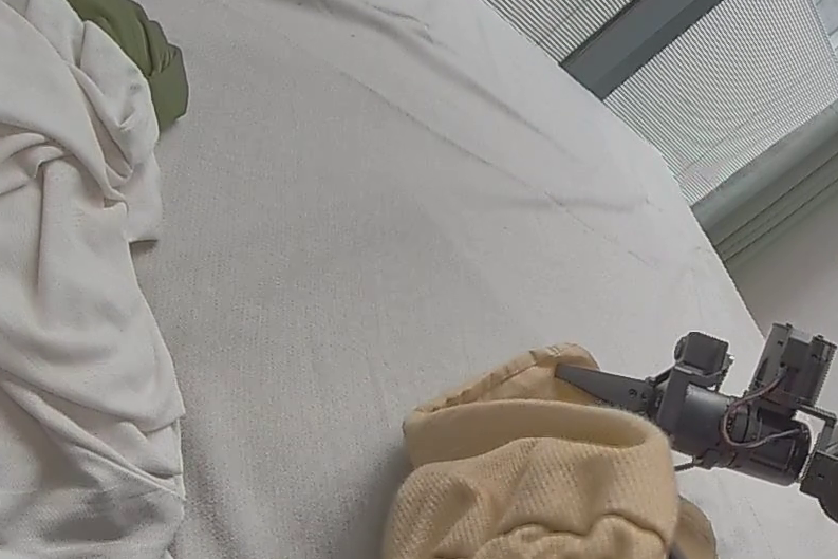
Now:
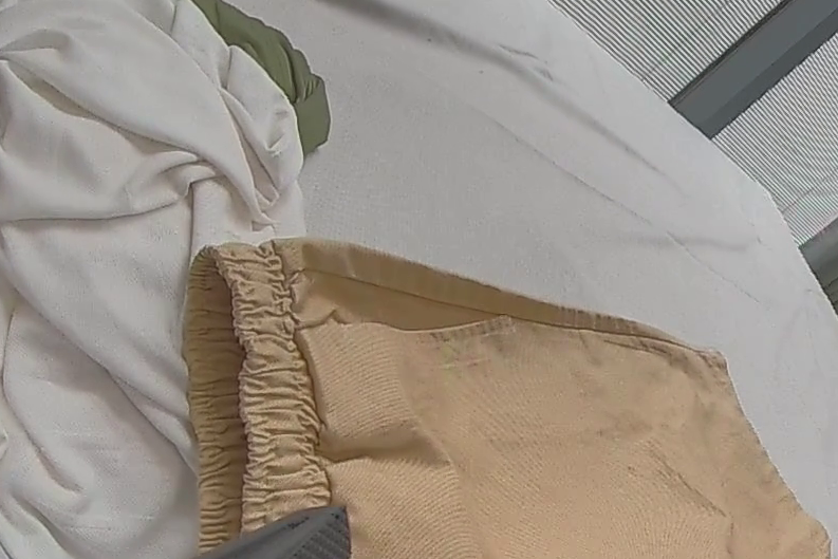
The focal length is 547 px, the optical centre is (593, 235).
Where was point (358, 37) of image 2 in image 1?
[226, 3]
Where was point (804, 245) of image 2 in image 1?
[697, 203]
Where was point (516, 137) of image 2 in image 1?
[390, 101]
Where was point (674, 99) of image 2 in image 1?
[567, 59]
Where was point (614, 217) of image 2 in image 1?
[492, 179]
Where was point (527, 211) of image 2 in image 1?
[398, 176]
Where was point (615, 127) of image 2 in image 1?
[500, 88]
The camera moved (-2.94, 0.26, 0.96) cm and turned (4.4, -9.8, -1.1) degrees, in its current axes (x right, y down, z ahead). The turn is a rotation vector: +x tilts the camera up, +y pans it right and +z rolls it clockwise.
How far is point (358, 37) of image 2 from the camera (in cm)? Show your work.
Same point in image 1: (226, 3)
Lens distortion: too large to triangulate
Depth by eye ≈ 41.0 cm
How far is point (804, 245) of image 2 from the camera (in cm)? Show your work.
Same point in image 1: (697, 203)
Lens distortion: small
Corrected for the turn = (697, 203) rotated by (-4.4, 9.8, 1.1) degrees = (798, 248)
Parallax in x = 798 - 804 = -6 px, too small to triangulate
Depth by eye ≈ 188.0 cm
